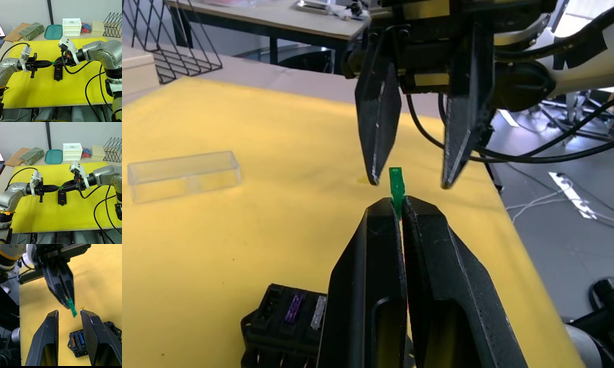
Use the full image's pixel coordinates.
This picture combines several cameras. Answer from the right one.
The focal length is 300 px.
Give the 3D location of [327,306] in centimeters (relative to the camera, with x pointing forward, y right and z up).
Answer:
(6.0, -0.8, -2.5)

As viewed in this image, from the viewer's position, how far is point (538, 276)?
0.895ft

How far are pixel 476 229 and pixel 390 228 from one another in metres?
0.258

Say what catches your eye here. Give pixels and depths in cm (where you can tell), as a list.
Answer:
- green fuse (395, 184): 9.6 cm
- clear cover (183, 174)

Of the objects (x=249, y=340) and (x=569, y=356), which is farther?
(x=569, y=356)

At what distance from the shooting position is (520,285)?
256mm

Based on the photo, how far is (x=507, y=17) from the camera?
0.120m

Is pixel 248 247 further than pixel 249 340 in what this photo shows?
Yes

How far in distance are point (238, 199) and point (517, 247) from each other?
0.274m

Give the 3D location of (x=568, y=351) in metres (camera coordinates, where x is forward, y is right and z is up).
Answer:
(0.215, 0.145, -0.123)

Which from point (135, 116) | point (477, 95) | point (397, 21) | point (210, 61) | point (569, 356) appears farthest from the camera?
point (210, 61)

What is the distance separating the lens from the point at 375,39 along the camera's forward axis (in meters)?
0.138

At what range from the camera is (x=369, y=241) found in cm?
7.0

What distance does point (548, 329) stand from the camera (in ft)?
0.745

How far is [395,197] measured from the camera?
9.5 centimetres

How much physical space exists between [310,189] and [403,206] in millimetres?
233

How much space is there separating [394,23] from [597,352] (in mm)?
477

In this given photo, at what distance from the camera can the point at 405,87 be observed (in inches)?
6.23
